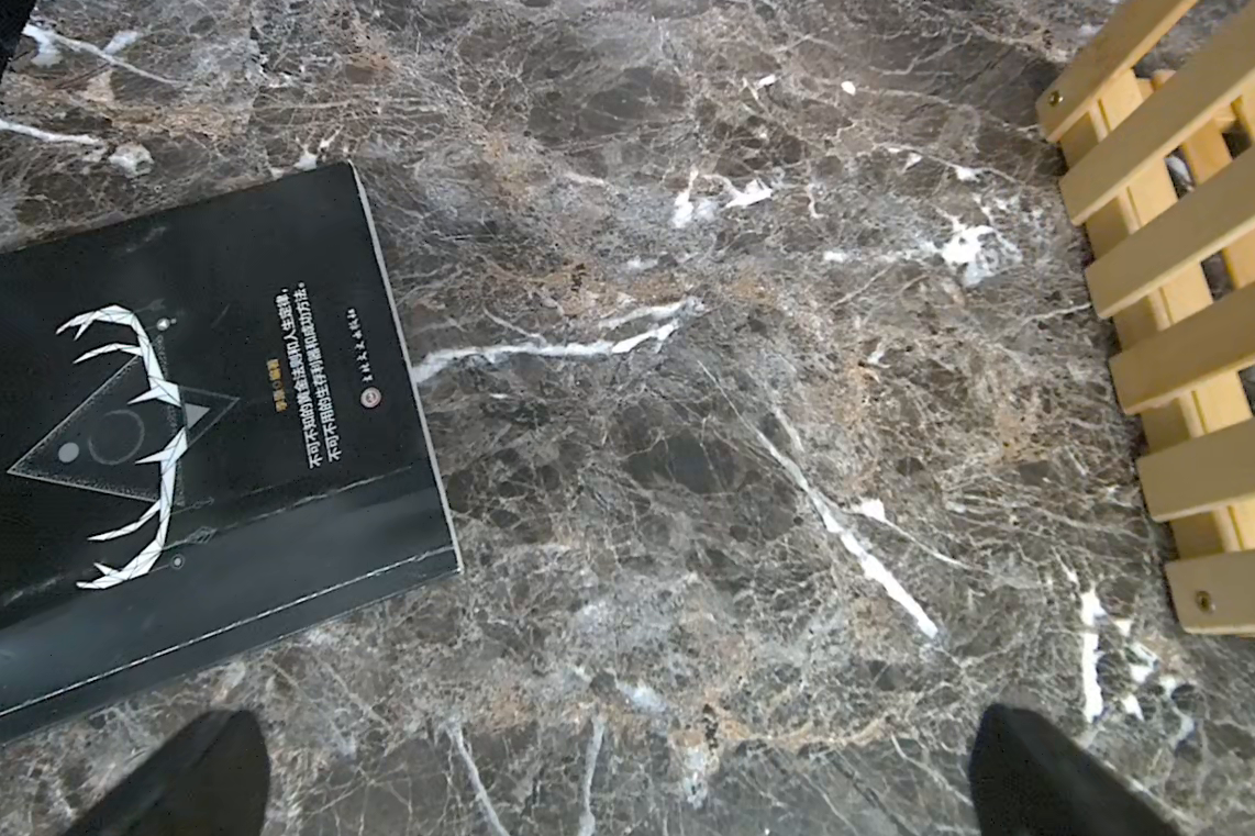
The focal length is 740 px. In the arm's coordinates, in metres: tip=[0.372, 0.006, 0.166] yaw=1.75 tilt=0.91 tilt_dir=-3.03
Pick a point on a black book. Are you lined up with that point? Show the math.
Black book: pixel (57, 468)
Where the gripper would land if it went straight down: (573, 709)
Offset right in the image ≈ -0.164 m
Offset up in the image ≈ 0.066 m
Image right, in the arm's axes = (cos(yaw), sin(yaw)) = (cos(1.75), sin(1.75)) = (-0.178, 0.984)
Image up, in the arm's axes = (-sin(yaw), cos(yaw)) = (-0.984, -0.178)
Move = offset right × image right + offset up × image up = -0.164 × (-0.178, 0.984) + 0.066 × (-0.984, -0.178) = (-0.036, -0.173) m
New position = tip + move = (0.372, 0.006) + (-0.036, -0.173) = (0.336, -0.167) m
Length of the move = √((-0.036)² + (-0.173)²) = 0.177 m
Lined up (within 0.02 m)? 0.177 ≥ 0.02, so no
